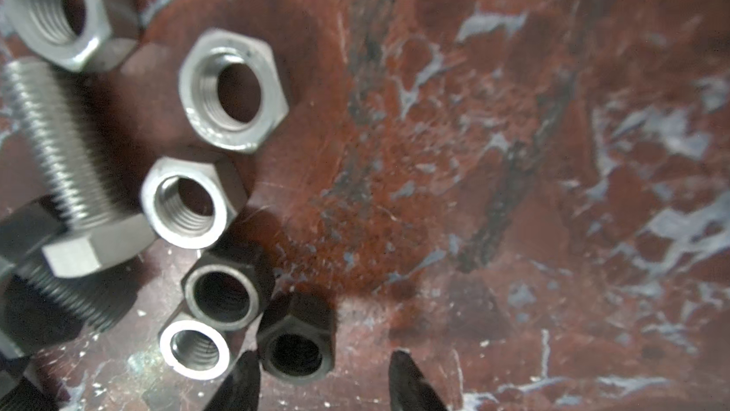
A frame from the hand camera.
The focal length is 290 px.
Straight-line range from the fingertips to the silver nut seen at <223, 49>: 8.8 cm.
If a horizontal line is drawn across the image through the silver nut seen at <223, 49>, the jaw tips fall below it.
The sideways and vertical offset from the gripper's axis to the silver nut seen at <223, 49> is 2.0 cm left and 8.5 cm up.
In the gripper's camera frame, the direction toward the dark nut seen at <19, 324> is up.
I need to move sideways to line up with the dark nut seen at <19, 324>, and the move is 8.7 cm left.
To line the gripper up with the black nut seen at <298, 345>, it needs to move 0.7 cm left.
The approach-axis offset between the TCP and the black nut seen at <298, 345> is 0.6 cm.
